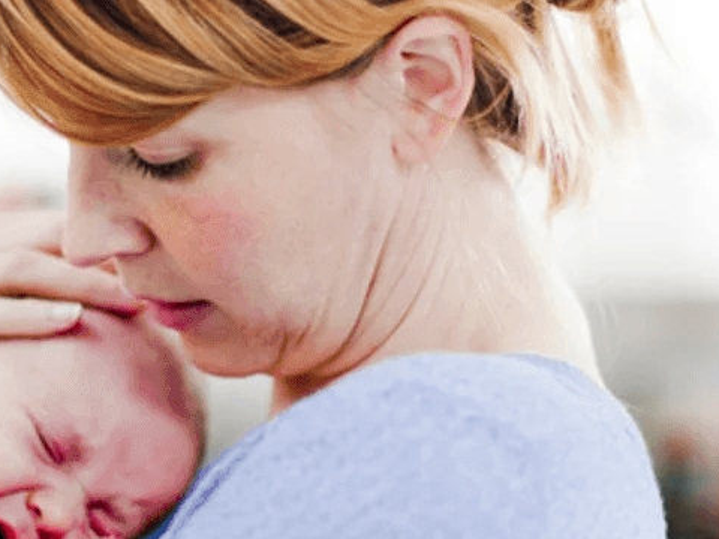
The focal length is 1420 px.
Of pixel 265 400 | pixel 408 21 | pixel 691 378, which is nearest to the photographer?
pixel 408 21

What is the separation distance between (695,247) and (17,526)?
2.92 m

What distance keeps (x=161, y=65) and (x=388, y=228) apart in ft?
0.62

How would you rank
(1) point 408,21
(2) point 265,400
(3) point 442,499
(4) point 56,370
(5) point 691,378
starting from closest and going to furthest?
(3) point 442,499, (1) point 408,21, (4) point 56,370, (2) point 265,400, (5) point 691,378

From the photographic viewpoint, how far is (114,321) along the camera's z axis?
0.93 meters

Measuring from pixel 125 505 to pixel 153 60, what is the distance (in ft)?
1.07

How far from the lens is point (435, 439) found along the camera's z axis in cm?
61

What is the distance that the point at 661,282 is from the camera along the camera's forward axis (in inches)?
136

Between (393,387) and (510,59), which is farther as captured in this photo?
(510,59)

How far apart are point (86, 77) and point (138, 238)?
0.40ft

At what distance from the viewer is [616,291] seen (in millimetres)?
3404

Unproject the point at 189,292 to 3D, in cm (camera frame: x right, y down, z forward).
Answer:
(-10, 1, 82)

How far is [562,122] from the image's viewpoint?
0.87 m

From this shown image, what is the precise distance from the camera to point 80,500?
87cm

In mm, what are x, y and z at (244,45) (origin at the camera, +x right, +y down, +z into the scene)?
(-58, -113, 709)

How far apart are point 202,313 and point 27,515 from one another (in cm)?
17

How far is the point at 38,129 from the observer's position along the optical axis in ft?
9.49

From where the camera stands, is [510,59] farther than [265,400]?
No

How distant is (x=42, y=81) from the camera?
741 mm

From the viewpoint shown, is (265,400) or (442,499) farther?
(265,400)

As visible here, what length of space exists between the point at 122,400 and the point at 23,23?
27cm

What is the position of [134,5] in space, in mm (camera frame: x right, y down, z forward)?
(-114, -134, 705)

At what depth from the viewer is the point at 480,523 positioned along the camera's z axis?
60 cm
